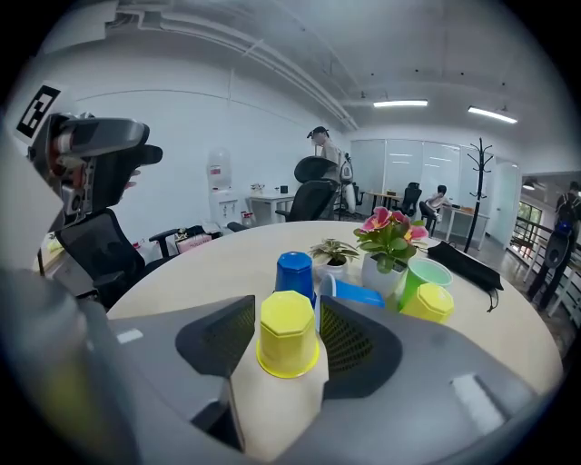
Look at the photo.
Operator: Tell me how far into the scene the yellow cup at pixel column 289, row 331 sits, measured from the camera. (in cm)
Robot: Its depth is about 8.8 centimeters.
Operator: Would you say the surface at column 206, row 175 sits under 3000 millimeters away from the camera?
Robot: yes
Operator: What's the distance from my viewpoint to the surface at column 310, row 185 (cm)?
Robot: I'd say 60.5 centimeters.
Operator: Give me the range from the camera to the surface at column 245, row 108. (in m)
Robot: 1.572 meters or so.
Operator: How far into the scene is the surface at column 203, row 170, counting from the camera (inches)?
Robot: 57.0 inches from the camera.
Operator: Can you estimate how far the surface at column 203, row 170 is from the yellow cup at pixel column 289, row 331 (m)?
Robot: approx 1.896 meters
